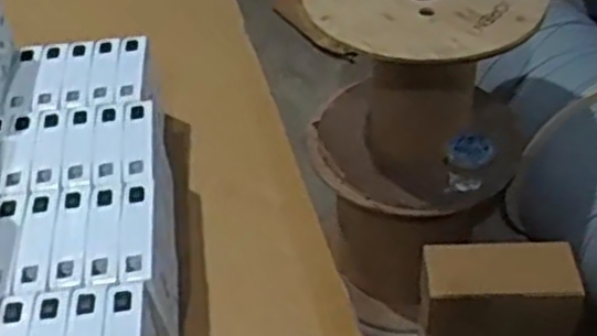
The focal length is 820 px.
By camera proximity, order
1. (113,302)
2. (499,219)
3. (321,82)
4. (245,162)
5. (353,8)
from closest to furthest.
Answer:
(113,302), (245,162), (353,8), (499,219), (321,82)

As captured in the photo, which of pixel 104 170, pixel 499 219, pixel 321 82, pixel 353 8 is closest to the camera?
pixel 104 170

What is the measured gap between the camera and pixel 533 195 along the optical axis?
146.9 cm

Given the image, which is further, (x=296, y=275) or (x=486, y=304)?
(x=486, y=304)

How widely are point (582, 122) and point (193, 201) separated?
879 mm

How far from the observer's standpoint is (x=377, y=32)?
106.9 cm

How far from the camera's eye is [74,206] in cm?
54.2

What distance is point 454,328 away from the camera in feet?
3.930

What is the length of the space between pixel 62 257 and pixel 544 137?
3.324 ft

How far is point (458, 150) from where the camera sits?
1.205 m

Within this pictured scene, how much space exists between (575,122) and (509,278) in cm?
33.3

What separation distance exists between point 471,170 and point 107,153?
76.4 cm

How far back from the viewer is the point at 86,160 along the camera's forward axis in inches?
22.56

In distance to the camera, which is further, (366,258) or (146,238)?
(366,258)

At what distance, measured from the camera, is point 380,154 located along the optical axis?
50.37 inches

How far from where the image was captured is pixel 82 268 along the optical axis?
0.505 meters

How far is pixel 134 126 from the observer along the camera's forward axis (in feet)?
1.936

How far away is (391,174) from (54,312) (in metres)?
0.846

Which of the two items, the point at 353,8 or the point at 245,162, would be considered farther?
the point at 353,8

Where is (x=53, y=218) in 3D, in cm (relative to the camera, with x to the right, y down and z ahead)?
(-15.9, 3.3, 53.5)

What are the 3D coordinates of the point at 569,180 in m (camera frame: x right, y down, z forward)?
(0.470, 0.021, 1.421)

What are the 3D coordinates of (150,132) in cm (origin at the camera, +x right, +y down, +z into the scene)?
(-10.6, -2.6, 59.0)

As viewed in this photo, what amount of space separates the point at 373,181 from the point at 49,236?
781mm
